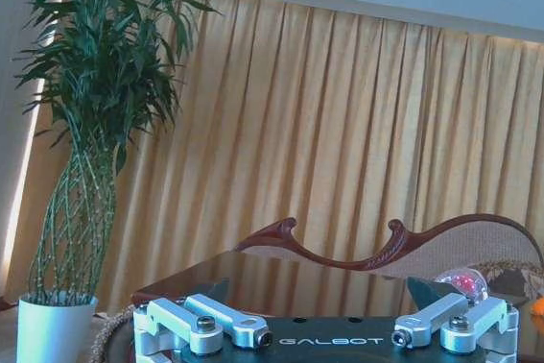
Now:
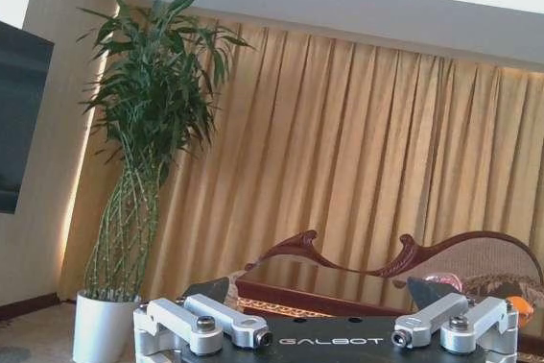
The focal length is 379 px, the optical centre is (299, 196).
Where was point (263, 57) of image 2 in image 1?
[233, 27]
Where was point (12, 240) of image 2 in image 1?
out of view
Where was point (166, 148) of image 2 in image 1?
[121, 128]
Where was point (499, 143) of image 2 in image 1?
[492, 119]
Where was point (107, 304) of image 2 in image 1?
[56, 309]
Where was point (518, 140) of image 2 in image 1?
[512, 116]
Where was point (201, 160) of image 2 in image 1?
[165, 143]
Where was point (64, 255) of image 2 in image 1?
[11, 255]
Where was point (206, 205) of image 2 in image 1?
[174, 193]
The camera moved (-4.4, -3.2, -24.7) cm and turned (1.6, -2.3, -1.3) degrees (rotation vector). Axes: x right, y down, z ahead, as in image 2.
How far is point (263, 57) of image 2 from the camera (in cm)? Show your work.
Same point in image 1: (233, 27)
Lens distortion: small
Without the rotation = (233, 27) rotated by (-1.6, 2.3, 1.3) degrees = (253, 39)
Disparity in y = 39 - 57 = -18 px
Pixels from centre = 39 - 196 = -157 px
Depth = (focal length × move down - pixels from centre × move ahead) / disparity = (379 × (-3.2) - (-157) × (-24.7)) / (-18) = (-1212.8 - 3877.9) / (-18) = -5090.7 / (-18) = 282.8 cm
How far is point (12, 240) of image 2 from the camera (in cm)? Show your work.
Same point in image 1: out of view, so can't triangulate
Estimated depth ≈ 231.9 cm
